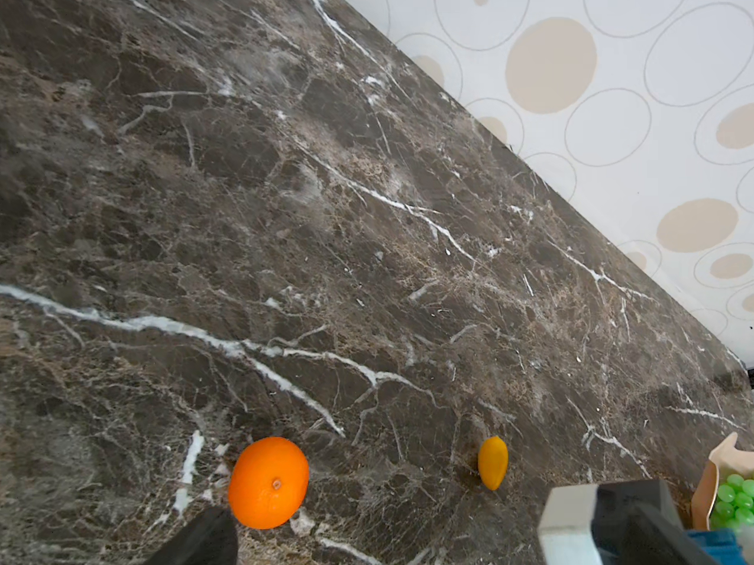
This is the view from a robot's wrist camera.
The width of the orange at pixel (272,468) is 4 cm.
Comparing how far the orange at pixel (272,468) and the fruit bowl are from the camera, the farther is the fruit bowl.
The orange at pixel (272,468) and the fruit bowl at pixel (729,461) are 58 cm apart.
